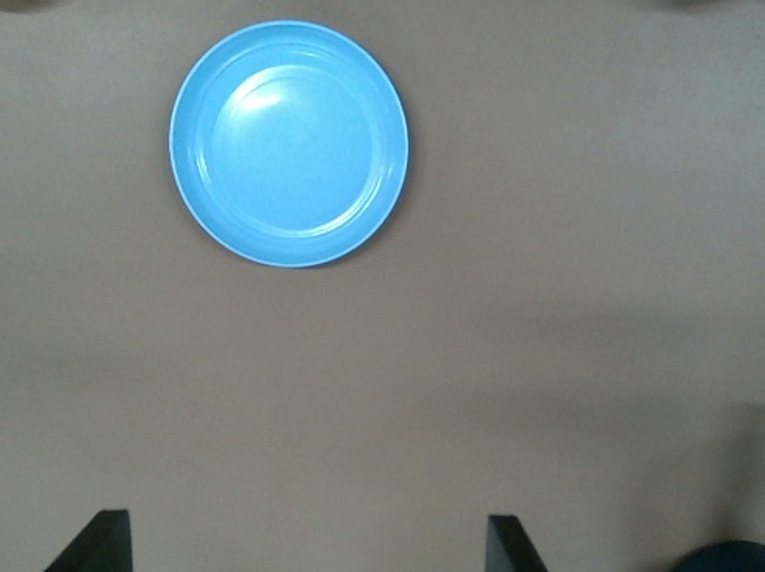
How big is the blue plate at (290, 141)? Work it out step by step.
Actual size ≈ 20.0 cm
Opposite edges: (288, 22), (288, 266)
Size in pixels = 266 - 22 = 244 px
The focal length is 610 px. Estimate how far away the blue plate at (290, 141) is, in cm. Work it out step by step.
Depth = focal length × actual size / size in pixels = 610 × 20.0 / 244 = 50.0 cm
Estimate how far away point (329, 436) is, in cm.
58.8
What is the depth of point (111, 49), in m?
0.509
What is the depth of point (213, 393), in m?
0.581
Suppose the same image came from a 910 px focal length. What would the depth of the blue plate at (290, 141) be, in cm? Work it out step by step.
Depth = focal length × actual size / size in pixels = 910 × 20.0 / 244 = 74.6 cm
